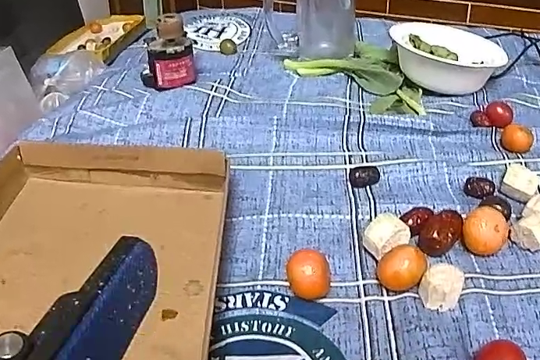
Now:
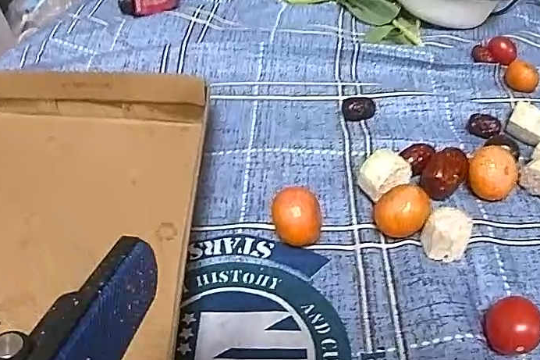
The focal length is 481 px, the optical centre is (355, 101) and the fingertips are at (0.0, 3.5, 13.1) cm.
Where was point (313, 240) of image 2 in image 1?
[323, 294]
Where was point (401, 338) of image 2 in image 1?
out of view
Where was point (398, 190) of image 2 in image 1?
[398, 250]
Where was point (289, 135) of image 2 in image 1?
[302, 202]
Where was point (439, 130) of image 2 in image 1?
[438, 192]
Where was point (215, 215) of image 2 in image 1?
[237, 273]
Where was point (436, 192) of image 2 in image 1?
[433, 250]
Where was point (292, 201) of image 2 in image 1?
[304, 261]
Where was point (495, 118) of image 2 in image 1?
[490, 180]
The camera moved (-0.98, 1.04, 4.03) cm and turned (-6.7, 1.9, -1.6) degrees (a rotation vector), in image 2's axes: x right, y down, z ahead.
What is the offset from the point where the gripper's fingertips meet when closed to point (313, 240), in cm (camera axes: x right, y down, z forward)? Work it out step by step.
In image 1: (323, 294)
Lens distortion: too large to triangulate
Depth by eye ≈ 26.2 cm
Right of the camera ≈ -2.4 cm
Down from the camera ≈ 7.8 cm
Offset = (right, down, depth) − fingertips = (-2.4, 7.8, 26.2) − (0.0, 3.5, 13.1) = (-2.4, 4.3, 13.1) cm
Between the fingers? no
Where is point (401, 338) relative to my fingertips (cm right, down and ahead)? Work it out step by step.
In image 1: out of view, so can't triangulate
Depth by eye ≈ 22.0 cm
Right of the camera ≈ 2.3 cm
Down from the camera ≈ 11.9 cm
Offset = (right, down, depth) − fingertips = (2.3, 11.9, 22.0) − (0.0, 3.5, 13.1) = (2.3, 8.4, 8.9) cm
Between the fingers? no
